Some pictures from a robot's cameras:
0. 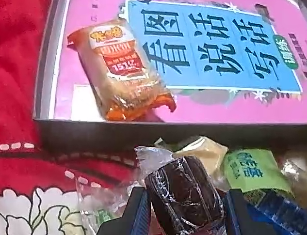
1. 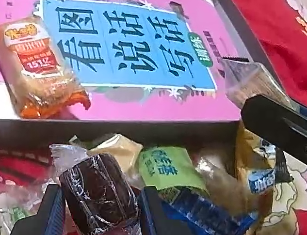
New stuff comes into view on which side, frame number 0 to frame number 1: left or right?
Right.

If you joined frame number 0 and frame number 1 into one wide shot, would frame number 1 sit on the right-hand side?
Yes.

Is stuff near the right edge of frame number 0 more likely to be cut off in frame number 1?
No.

